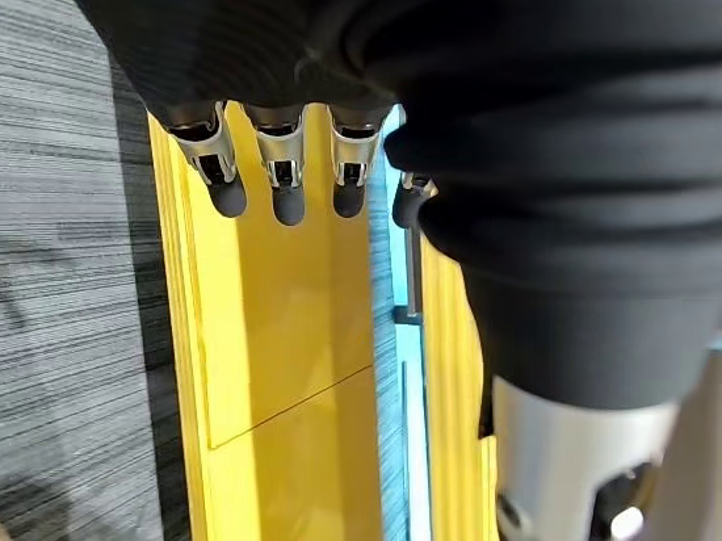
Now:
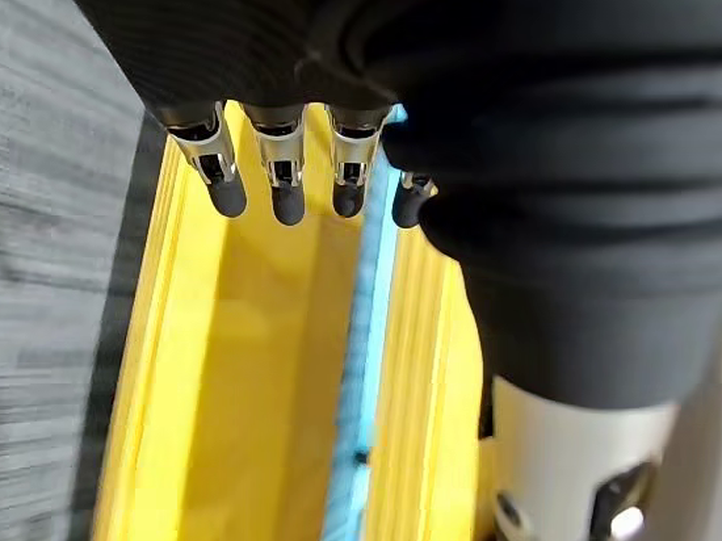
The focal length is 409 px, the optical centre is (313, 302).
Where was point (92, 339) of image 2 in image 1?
[120, 211]
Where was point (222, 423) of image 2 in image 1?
[265, 263]
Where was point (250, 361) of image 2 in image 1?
hidden
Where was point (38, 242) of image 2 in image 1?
[38, 112]
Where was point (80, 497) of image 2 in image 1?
[152, 358]
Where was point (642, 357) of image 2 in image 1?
on the gripper
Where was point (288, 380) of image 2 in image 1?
[319, 222]
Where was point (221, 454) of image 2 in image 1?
[270, 292]
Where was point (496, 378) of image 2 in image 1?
on the gripper
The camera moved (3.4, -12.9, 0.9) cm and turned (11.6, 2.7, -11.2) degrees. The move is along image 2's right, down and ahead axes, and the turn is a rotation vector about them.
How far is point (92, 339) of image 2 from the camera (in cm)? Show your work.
Same point in image 1: (120, 211)
Lens distortion: small
Without the rotation = (120, 211) rotated by (-11.6, -2.7, 11.2) degrees = (116, 257)
Shift in y = 257 − 339 = -82 px
Pixels from centre = 257 − 302 = -45 px
Depth = (focal length × move down − pixels from centre × move ahead) / shift = (409 × (-12.9) − (-45) × 0.9) / (-82) = (-5276.1 − (-40.5)) / (-82) = -5235.6 / (-82) = 63.8 cm
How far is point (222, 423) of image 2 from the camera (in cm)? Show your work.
Same point in image 1: (265, 263)
Lens distortion: small
Without the rotation = (265, 263) rotated by (-11.6, -2.7, 11.2) degrees = (246, 335)
Shift in y = 335 − 423 = -88 px
Pixels from centre = 335 − 302 = 33 px
Depth = (focal length × move down − pixels from centre × move ahead) / shift = (409 × (-12.9) − 33 × 0.9) / (-88) = (-5276.1 − 29.7) / (-88) = -5305.8 / (-88) = 60.3 cm
